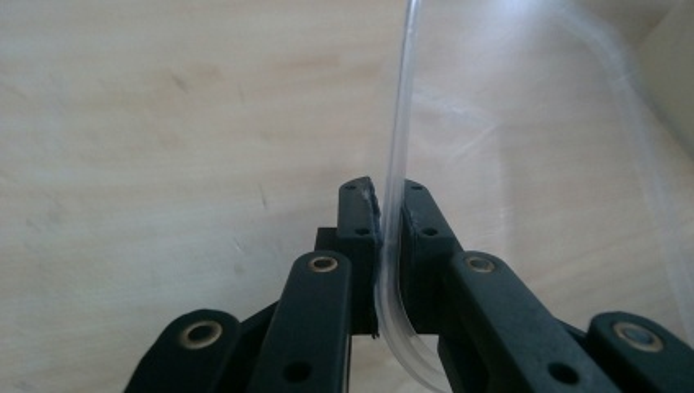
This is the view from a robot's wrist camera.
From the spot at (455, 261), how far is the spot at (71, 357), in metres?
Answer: 0.147
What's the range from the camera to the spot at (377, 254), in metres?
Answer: 0.087
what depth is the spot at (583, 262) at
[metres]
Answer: 0.175
